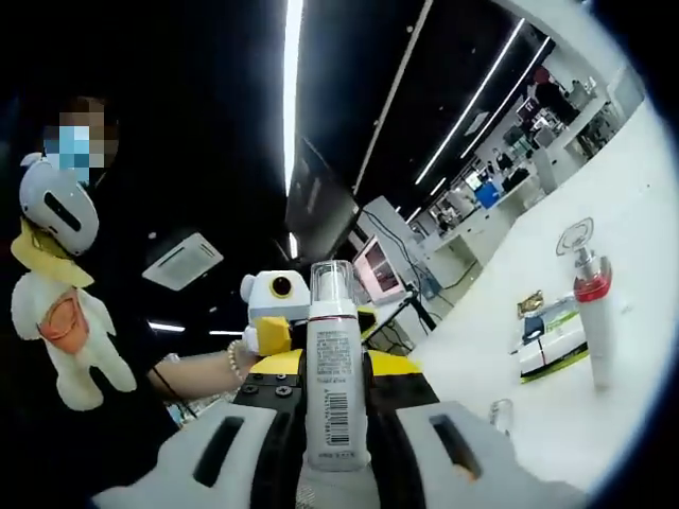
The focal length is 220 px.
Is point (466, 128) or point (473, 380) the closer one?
point (473, 380)

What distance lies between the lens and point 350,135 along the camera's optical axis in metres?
2.877

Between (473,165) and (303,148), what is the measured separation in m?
5.909

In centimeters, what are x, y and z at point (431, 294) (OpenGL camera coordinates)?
(171.1, -71.1, -377.8)

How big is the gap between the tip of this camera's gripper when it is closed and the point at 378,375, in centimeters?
4.6

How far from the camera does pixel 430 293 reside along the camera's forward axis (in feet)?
12.452

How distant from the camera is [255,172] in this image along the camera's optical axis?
92.72 inches

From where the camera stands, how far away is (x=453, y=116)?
3.626 metres

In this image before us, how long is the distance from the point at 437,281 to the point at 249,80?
382.1 centimetres

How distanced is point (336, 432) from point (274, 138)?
2.515 metres

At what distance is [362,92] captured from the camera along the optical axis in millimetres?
2229

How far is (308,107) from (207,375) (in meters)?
2.597

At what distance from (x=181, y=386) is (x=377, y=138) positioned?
3774mm

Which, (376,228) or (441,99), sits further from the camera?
(376,228)

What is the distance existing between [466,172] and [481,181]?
0.485m

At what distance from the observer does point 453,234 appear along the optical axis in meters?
3.047

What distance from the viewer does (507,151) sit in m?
3.771

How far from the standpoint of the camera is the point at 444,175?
202.21 inches

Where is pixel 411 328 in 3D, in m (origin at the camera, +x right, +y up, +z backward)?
(0.745, -0.735, -2.085)

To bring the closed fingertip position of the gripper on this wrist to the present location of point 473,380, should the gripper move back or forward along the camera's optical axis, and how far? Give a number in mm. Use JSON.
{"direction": "forward", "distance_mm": 152}

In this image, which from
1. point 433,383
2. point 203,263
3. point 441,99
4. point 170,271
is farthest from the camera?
point 441,99

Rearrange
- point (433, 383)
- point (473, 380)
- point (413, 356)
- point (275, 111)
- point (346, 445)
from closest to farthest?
point (346, 445) → point (473, 380) → point (433, 383) → point (413, 356) → point (275, 111)

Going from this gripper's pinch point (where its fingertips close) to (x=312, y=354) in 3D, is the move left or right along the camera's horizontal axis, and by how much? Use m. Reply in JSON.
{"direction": "left", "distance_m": 0.023}

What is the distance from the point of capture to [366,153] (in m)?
3.419

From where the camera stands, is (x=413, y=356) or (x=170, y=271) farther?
(x=170, y=271)

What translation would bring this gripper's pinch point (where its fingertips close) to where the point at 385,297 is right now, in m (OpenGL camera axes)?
(0.187, -0.117, -0.759)

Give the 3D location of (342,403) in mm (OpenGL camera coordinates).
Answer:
(2, -64, -82)
